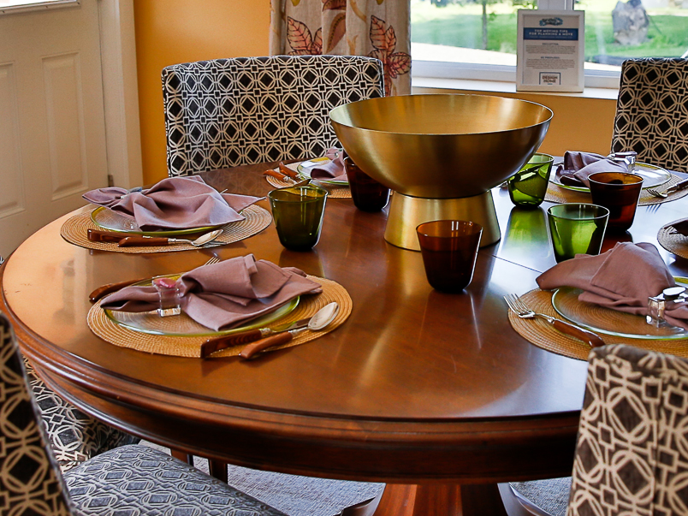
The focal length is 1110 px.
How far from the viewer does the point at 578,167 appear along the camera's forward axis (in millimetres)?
2154

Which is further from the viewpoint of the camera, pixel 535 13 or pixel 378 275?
pixel 535 13

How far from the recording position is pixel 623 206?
1.82 metres

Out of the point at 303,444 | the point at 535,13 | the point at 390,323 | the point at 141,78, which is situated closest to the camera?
the point at 303,444

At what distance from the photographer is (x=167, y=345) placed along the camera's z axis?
4.66 ft

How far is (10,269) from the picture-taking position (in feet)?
5.82

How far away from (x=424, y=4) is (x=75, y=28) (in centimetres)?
127

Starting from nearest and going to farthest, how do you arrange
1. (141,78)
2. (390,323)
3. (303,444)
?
(303,444) → (390,323) → (141,78)

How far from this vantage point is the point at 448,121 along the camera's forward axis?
6.82 ft

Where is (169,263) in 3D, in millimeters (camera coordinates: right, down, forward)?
(-265, 6, 1769)

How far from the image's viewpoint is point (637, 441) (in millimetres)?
868

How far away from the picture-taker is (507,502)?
85.5 inches

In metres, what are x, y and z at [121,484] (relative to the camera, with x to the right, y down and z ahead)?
(-0.30, 0.31, 1.60)

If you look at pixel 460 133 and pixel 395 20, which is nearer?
pixel 460 133

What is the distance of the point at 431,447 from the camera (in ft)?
4.00

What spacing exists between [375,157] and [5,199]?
2557 millimetres

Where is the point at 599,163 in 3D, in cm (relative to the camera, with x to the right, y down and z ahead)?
(51, -19, 216)

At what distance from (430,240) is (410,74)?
2.28 metres

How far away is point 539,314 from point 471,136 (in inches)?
11.9

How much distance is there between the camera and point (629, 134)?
2656 millimetres

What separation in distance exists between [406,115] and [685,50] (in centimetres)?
184

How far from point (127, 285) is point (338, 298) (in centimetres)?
31
